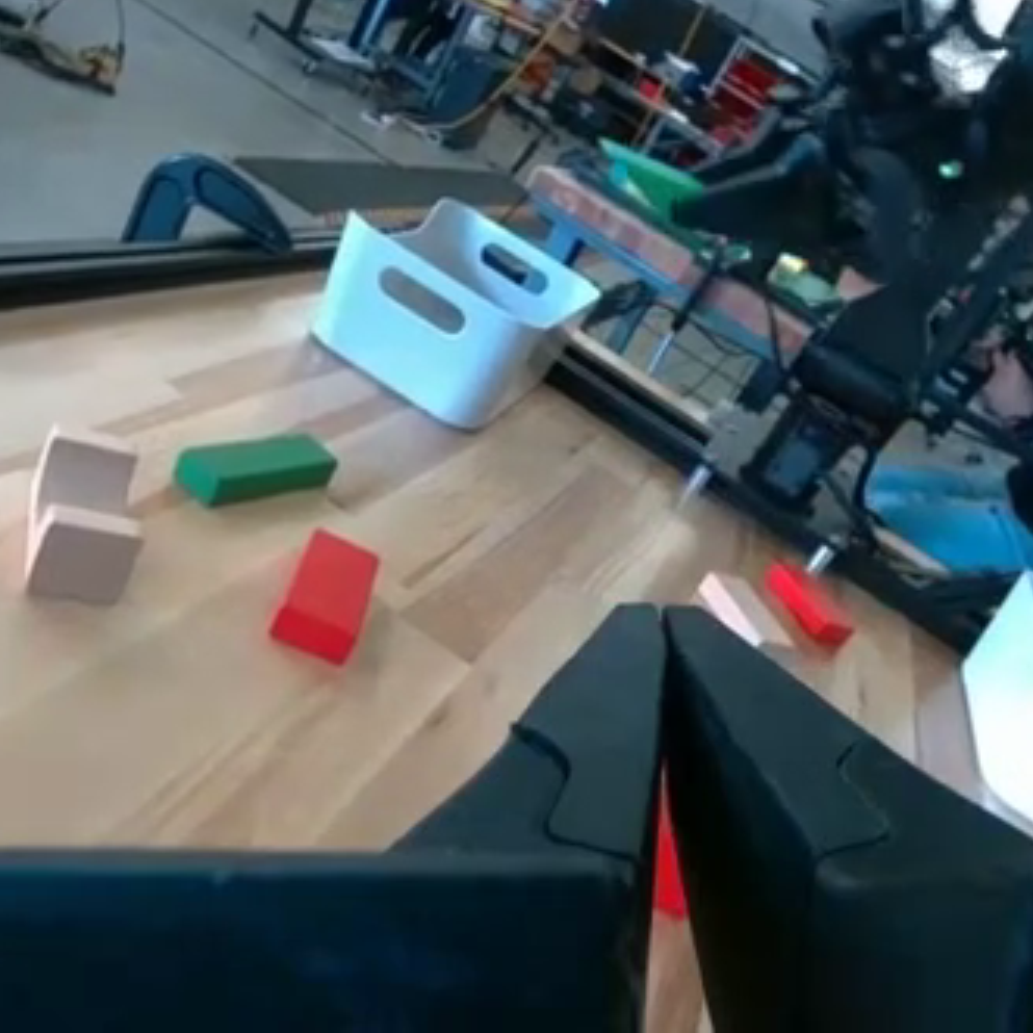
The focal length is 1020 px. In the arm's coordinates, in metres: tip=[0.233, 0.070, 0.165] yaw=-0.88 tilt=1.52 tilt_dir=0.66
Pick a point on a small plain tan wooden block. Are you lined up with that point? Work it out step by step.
Small plain tan wooden block: at (82, 538)
Going straight down, the gripper lands: below the picture
Gap right in the picture: about -0.113 m
Gap up in the picture: about 0.202 m
Picture right, in the arm's axes = (cos(yaw), sin(yaw)) = (cos(-0.88), sin(-0.88)) = (0.637, -0.771)
Picture up, in the arm's axes = (-sin(yaw), cos(yaw)) = (0.771, 0.637)
Move = gap right * picture right + gap up * picture up = -0.113 * (0.637, -0.771) + 0.202 * (0.771, 0.637) = (0.084, 0.216) m
Goal = tip + move = (0.233, 0.070) + (0.084, 0.216) = (0.317, 0.286) m
Length of the move = sqrt(0.084^2 + 0.216^2) = 0.232 m
Lined up (within 0.02 m)? 0.232 >= 0.02, so no
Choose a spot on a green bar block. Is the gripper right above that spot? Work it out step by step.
Green bar block: at (226, 472)
Going straight down, the gripper lands: below the picture
Gap right in the picture: about -0.092 m
Gap up in the picture: about 0.301 m
Picture right, in the arm's axes = (cos(yaw), sin(yaw)) = (cos(-0.88), sin(-0.88)) = (0.637, -0.771)
Picture up, in the arm's axes = (-sin(yaw), cos(yaw)) = (0.771, 0.637)
Move = gap right * picture right + gap up * picture up = -0.092 * (0.637, -0.771) + 0.301 * (0.771, 0.637) = (0.173, 0.263) m
Goal = tip + move = (0.233, 0.070) + (0.173, 0.263) = (0.406, 0.333) m
Length of the move = sqrt(0.173^2 + 0.263^2) = 0.315 m
Lined up (within 0.02 m)? 0.315 >= 0.02, so no
